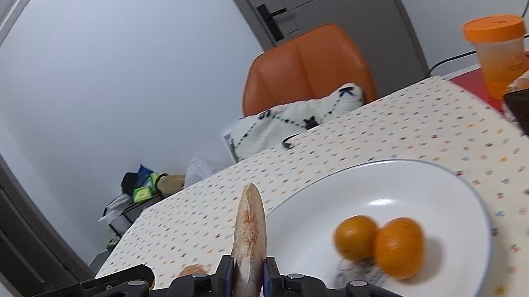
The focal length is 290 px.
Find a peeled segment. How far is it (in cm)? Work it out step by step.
Position in the image: (249, 235)
Opposite edges: (232, 251), (266, 255)
Size in pixels = √((266 − 232)² + (255 − 251)²) = 34 px
Actual size ≈ 1.6 cm
Distance = focal length × actual size ÷ size in pixels = 290 × 1.6 ÷ 34 = 13.6 cm
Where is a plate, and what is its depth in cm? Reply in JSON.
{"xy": [384, 191], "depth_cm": 24.3}
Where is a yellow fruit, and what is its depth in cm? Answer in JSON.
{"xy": [354, 237], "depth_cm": 19.9}
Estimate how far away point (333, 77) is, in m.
0.825
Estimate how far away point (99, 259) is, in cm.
257.9
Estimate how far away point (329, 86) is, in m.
0.852
